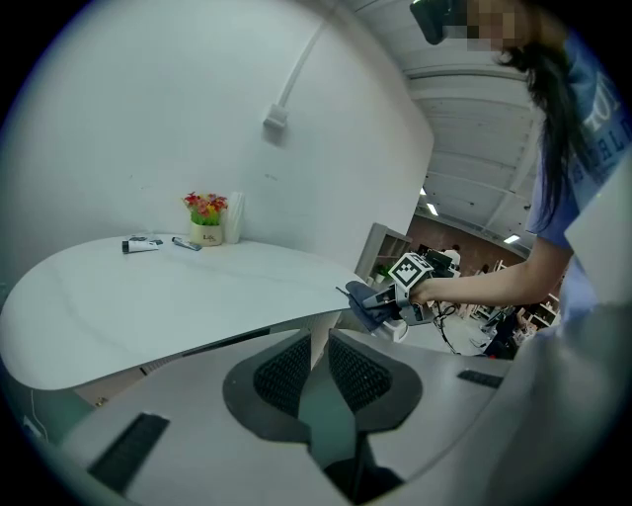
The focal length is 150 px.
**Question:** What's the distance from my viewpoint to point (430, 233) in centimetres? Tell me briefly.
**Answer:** It's 431.7 cm away.

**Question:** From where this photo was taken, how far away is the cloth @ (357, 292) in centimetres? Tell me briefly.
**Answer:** It's about 43.6 cm away.

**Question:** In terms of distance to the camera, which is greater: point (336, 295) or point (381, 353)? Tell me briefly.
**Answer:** Point (336, 295) is deeper.

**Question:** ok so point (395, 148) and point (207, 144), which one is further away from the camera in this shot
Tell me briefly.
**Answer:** Point (395, 148), by depth.

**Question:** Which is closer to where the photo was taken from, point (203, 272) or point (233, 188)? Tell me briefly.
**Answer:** Point (203, 272) is closer.

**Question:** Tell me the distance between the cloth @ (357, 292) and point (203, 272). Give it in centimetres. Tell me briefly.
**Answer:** approx 45.0 cm

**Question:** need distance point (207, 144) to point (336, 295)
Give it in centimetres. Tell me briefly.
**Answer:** I'd say 74.5 cm.

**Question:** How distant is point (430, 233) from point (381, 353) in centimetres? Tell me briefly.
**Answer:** My estimate is 574.0 cm.

